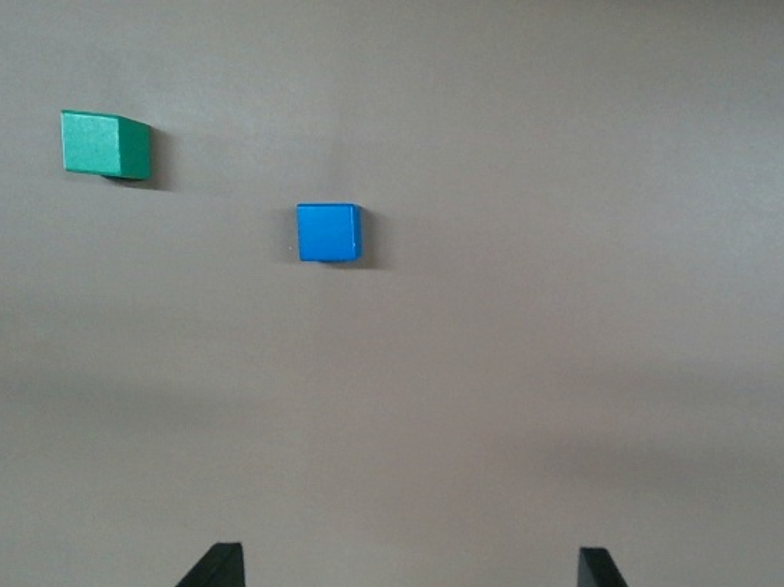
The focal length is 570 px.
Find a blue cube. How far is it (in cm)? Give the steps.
Position in the image: (328, 226)
Endpoints: (299, 234), (360, 231)
Size in pixels = √((360 − 299)² + (234 − 231)²) = 61 px
Physical size ≈ 5.4 cm
Distance = focal length × physical size ÷ size in pixels = 570 × 5.4 ÷ 61 = 50.5 cm
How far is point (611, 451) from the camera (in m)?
0.60
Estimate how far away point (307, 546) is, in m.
0.62
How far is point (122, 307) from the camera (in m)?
0.56
